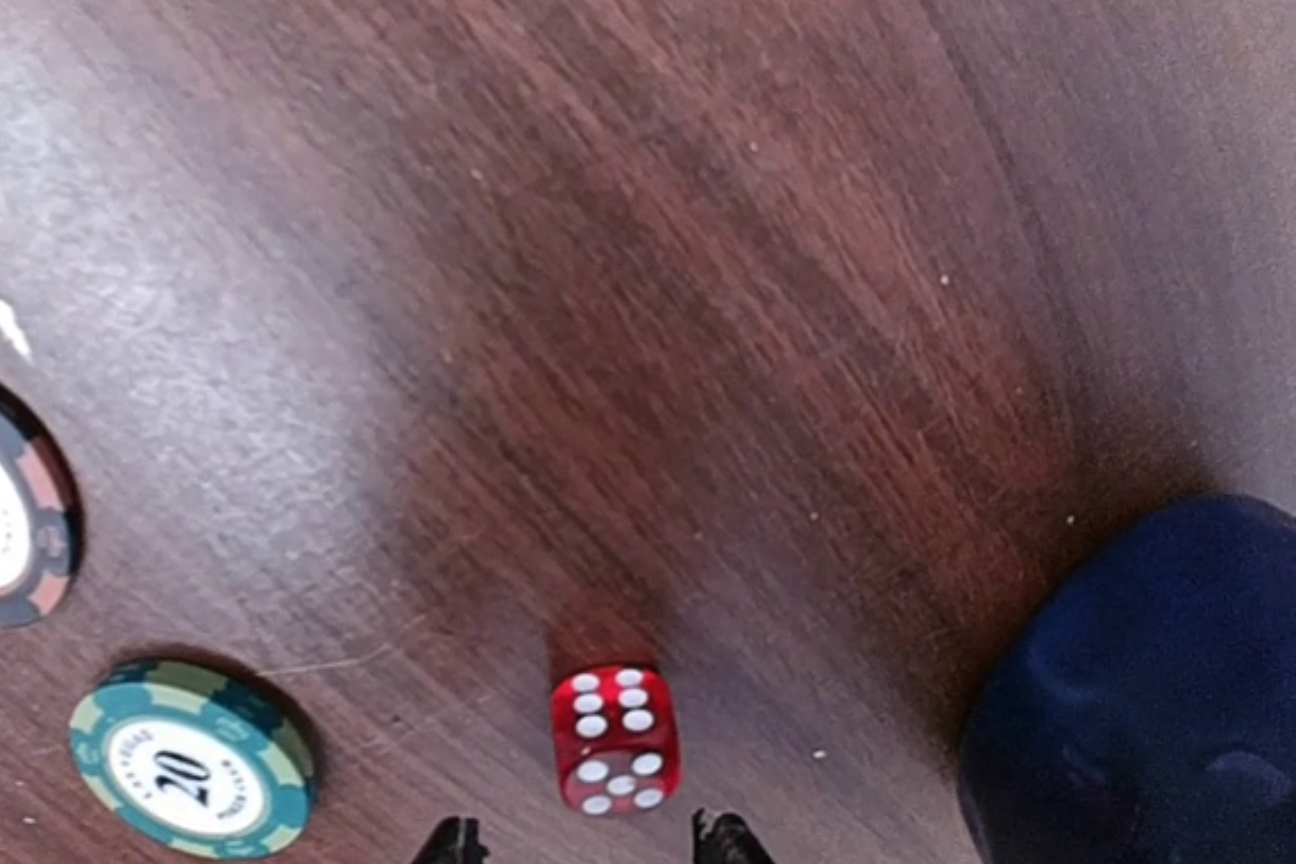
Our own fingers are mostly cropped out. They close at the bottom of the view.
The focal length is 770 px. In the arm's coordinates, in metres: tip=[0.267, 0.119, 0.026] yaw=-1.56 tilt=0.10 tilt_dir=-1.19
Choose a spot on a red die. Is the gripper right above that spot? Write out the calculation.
Red die: at (611, 715)
Spot straight below the gripper: (590, 829)
Offset right in the image ≈ 0.004 m
Offset up in the image ≈ 0.016 m
Image right, in the arm's axes = (cos(yaw), sin(yaw)) = (cos(-1.56), sin(-1.56)) = (0.011, -1.000)
Image up, in the arm's axes = (-sin(yaw), cos(yaw)) = (1.000, 0.011)
Move = offset right × image right + offset up × image up = 0.004 × (0.011, -1.000) + 0.016 × (1.000, 0.011) = (0.016, -0.004) m
Goal = tip + move = (0.267, 0.119) + (0.016, -0.004) = (0.283, 0.115) m
Length of the move = √(0.016² + (-0.004)²) = 0.016 m
Lined up (within 0.02 m)? 0.016 < 0.02, so yes
